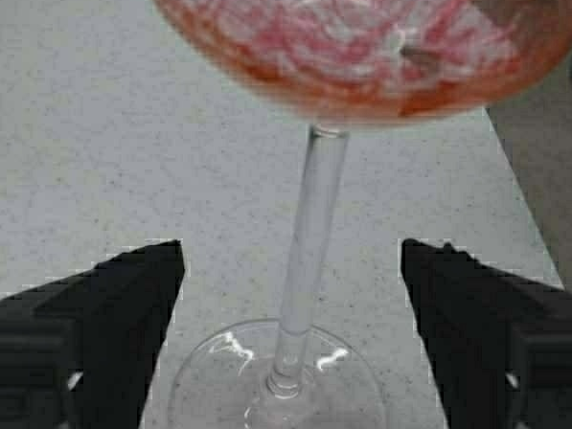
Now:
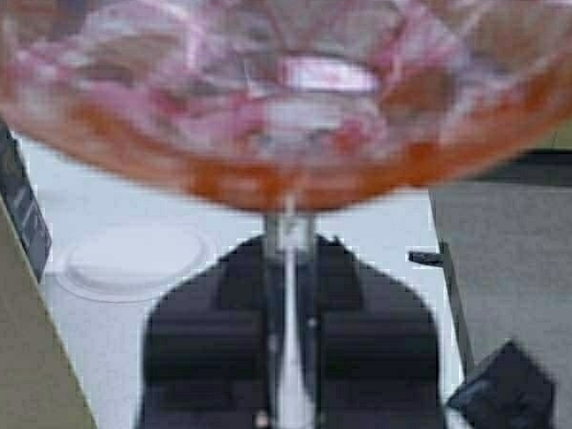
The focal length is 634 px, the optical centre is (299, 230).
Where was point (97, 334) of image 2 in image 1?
out of view
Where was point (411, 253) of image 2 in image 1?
out of view
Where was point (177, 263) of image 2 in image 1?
out of view
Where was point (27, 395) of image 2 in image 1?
out of view
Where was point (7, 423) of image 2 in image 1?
out of view
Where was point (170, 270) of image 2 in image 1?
out of view
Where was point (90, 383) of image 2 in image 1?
out of view
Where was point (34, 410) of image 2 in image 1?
out of view
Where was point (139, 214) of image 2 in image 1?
out of view
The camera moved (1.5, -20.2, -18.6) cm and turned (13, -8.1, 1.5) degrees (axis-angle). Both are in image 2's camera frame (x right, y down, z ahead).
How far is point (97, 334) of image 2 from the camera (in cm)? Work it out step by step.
In image 1: out of view, so can't triangulate
Estimated depth ≈ 70.2 cm
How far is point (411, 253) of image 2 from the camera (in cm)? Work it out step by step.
In image 1: out of view, so can't triangulate
Estimated depth ≈ 85.7 cm
